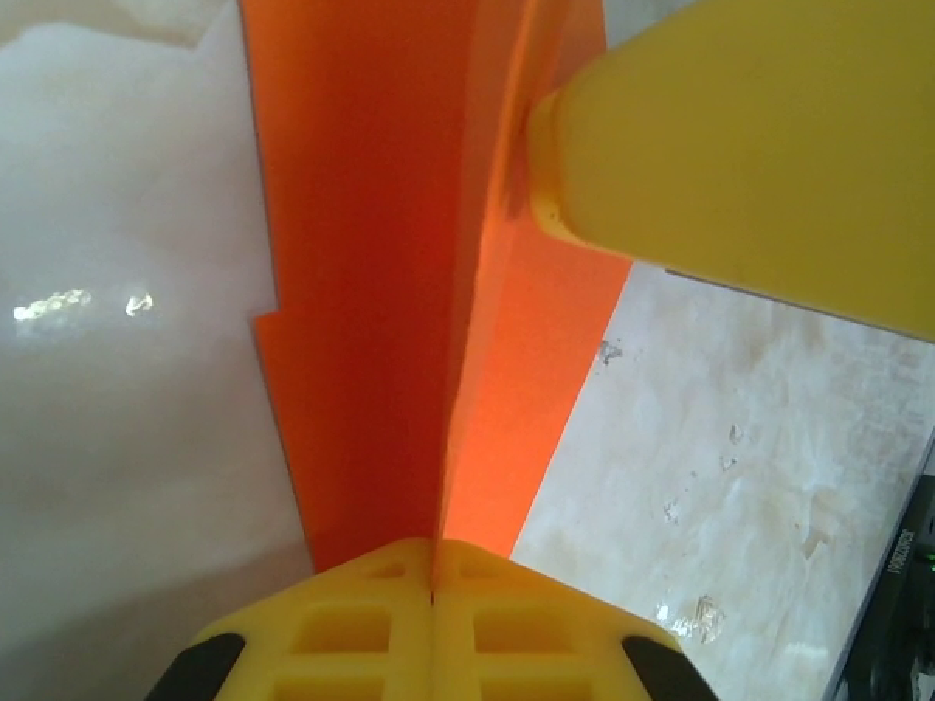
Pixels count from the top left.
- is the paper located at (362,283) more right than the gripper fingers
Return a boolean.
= false
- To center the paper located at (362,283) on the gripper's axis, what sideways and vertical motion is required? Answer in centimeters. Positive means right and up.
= (-1.1, 3.9)
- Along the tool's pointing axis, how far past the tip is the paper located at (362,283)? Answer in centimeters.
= 2.0
